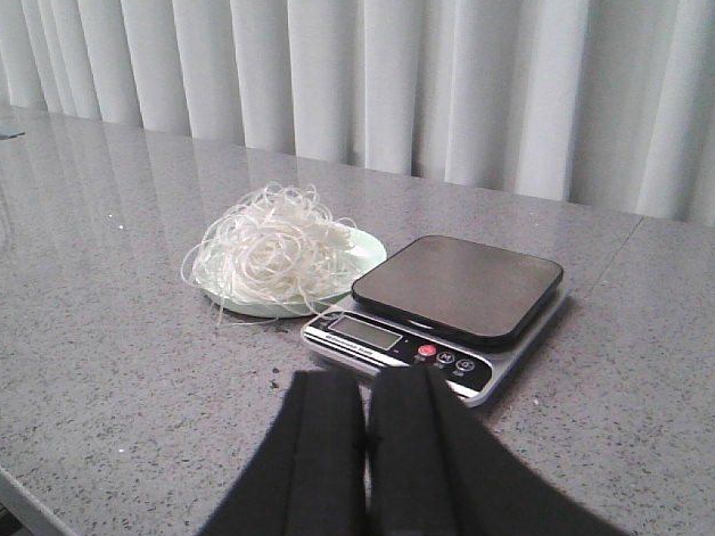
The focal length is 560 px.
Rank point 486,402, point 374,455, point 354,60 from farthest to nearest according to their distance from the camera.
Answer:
point 354,60, point 486,402, point 374,455

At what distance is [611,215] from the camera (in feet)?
2.29

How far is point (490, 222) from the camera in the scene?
68.6cm

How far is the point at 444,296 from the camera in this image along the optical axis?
44.7 cm

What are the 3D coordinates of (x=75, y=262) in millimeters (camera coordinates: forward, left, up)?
(604, 302, 6)

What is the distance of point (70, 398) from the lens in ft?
1.31

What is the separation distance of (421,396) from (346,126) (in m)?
0.89

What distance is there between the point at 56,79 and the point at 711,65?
131.1cm

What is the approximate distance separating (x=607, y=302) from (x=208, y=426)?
35.6 centimetres

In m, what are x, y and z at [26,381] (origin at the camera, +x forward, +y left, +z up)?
(0.417, 0.244, -0.084)

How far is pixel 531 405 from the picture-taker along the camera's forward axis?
0.38 m

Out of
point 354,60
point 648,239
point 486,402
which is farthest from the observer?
point 354,60

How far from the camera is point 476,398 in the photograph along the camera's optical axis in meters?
0.35

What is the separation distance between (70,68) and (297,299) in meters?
1.08

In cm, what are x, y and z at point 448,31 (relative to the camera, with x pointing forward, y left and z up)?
(77.3, -12.5, 32.7)

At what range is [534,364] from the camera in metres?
0.42

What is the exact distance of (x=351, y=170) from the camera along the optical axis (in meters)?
0.90

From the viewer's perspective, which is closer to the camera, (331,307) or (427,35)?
(331,307)

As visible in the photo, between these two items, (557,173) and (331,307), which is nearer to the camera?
(331,307)

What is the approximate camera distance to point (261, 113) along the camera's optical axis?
3.357 ft

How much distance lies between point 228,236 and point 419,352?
7.89 inches

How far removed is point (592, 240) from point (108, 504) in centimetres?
53.4

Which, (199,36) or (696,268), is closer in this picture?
(696,268)
